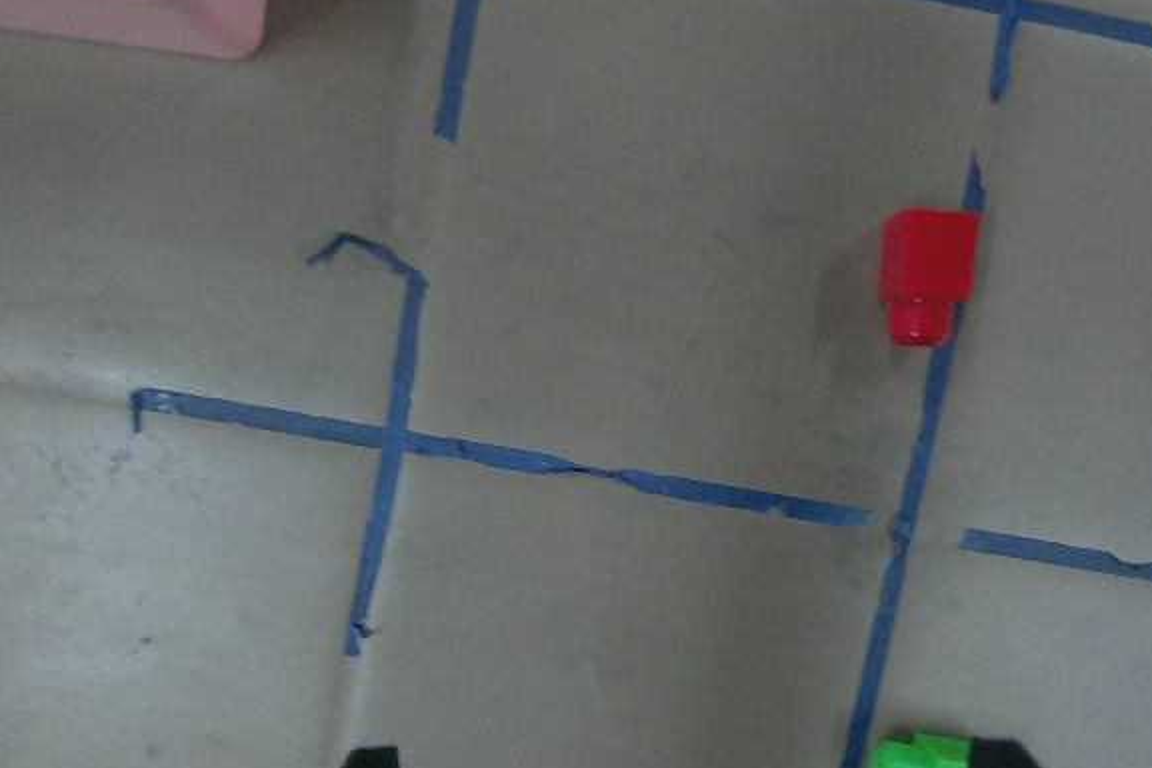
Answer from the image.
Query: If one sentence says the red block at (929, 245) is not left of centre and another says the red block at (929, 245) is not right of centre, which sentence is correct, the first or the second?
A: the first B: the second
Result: A
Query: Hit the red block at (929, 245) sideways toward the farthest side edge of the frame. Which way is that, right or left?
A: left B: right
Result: A
